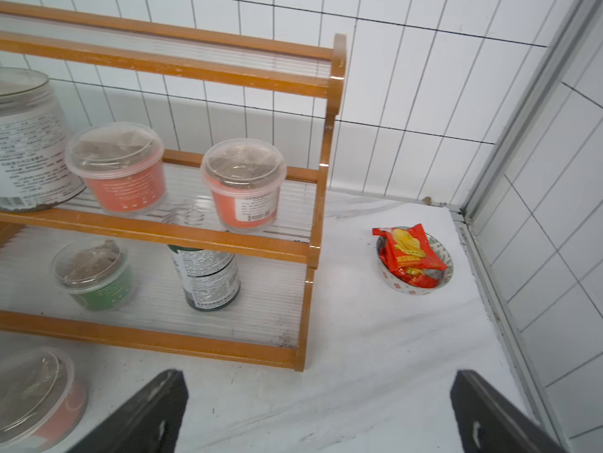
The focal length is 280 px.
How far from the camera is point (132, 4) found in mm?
482

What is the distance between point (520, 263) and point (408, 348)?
0.893 ft

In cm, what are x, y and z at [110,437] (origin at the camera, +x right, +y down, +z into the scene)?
(-4.5, 4.6, 6.9)

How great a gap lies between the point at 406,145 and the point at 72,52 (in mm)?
521

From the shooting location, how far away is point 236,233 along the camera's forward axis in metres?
0.291

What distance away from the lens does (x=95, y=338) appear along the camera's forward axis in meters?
0.351

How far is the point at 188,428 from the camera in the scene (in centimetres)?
30.6

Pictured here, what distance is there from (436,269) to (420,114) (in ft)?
0.930

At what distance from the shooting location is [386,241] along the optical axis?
420mm

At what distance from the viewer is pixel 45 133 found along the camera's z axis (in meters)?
0.266

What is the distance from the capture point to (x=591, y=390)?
12.74 inches

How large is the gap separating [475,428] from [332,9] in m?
0.523

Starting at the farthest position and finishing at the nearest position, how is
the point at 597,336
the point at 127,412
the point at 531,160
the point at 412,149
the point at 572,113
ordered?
the point at 412,149, the point at 531,160, the point at 572,113, the point at 597,336, the point at 127,412

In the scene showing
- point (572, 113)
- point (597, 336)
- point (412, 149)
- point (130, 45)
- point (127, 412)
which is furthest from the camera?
point (412, 149)

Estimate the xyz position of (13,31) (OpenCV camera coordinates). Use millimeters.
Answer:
(-228, -144, 237)

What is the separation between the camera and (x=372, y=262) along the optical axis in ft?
1.565

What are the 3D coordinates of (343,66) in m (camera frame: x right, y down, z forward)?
(0.031, -0.109, 0.201)

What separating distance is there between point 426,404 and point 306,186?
0.289 meters

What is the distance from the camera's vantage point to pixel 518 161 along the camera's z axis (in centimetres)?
49.6

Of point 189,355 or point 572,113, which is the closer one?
point 189,355

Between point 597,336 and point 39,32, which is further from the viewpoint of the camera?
point 597,336

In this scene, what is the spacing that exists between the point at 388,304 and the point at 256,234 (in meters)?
0.248

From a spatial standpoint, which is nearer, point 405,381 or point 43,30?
point 43,30
